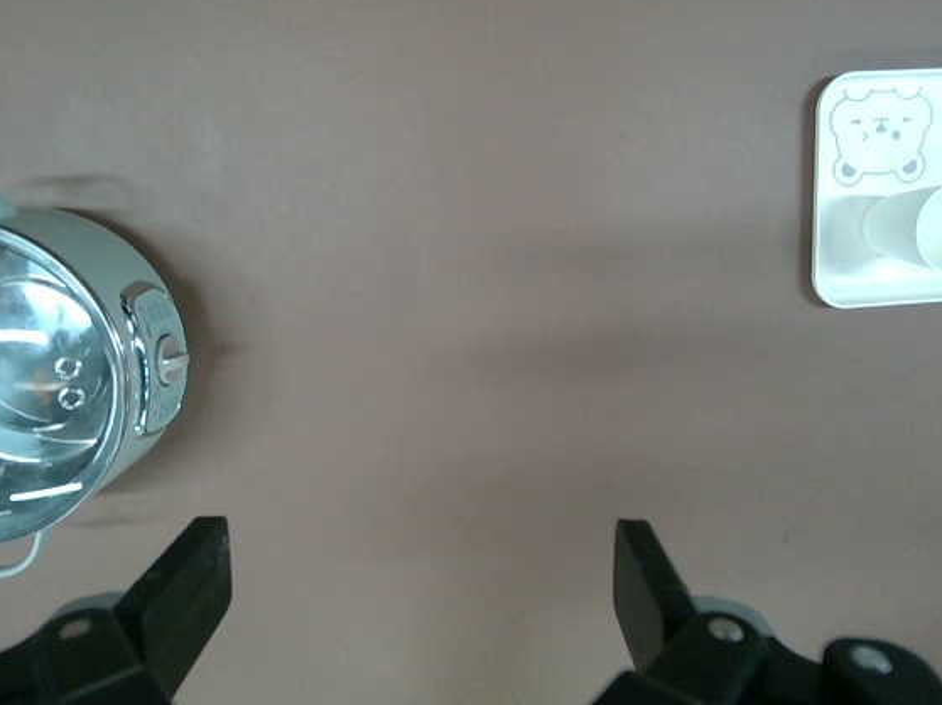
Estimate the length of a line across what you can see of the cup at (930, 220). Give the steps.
Physical size ≈ 6.7 cm
Edges: (930, 188), (930, 267)
Size in the image = 267 − 188 = 79 px
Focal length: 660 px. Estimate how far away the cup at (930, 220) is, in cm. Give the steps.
Distance from the camera = focal length × physical size ÷ size in the image = 660 × 6.7 ÷ 79 = 56.0 cm
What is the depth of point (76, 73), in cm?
55.8
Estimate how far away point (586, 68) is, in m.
0.591
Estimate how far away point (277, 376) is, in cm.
61.0
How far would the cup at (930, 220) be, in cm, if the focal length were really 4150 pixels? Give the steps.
Distance from the camera = focal length × physical size ÷ size in the image = 4150 × 6.7 ÷ 79 = 352.0 cm
